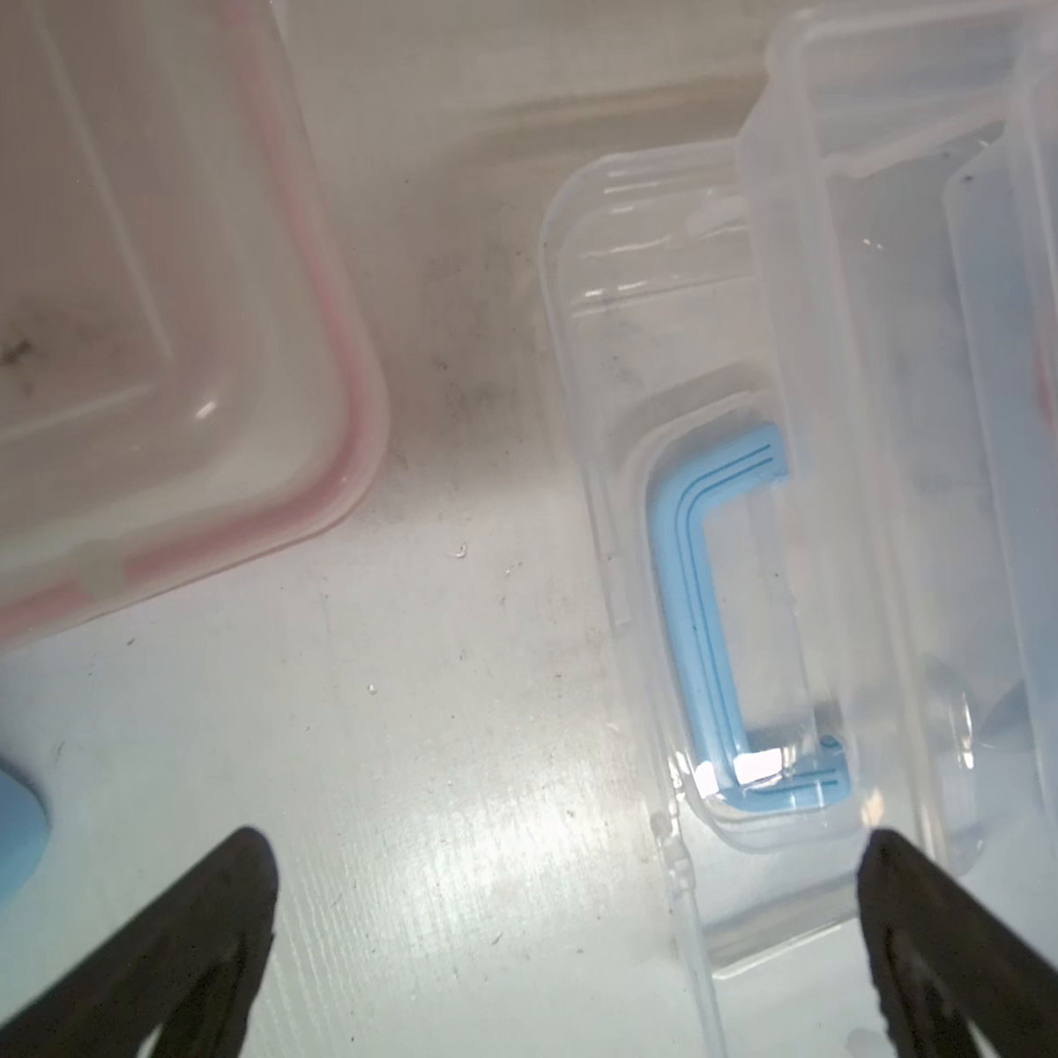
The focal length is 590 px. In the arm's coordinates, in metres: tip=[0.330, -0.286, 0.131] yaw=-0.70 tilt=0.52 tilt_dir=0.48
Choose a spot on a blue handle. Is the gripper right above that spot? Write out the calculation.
Blue handle: at (744, 465)
Where the gripper would land: (499, 680)
Error right in the image ≈ 0.091 m
Error up in the image ≈ 0.072 m
Image right, in the arm's axes = (cos(yaw), sin(yaw)) = (cos(-0.70), sin(-0.70)) = (0.765, -0.644)
Image up, in the arm's axes = (-sin(yaw), cos(yaw)) = (0.644, 0.765)
Move = error right × image right + error up × image up = 0.091 × (0.765, -0.644) + 0.072 × (0.644, 0.765) = (0.116, -0.004) m
Target = tip + move = (0.330, -0.286) + (0.116, -0.004) = (0.446, -0.290) m
Distance to move = √(0.116² + (-0.004)²) = 0.116 m
Lined up (within 0.02 m)? 0.116 ≥ 0.02, so no
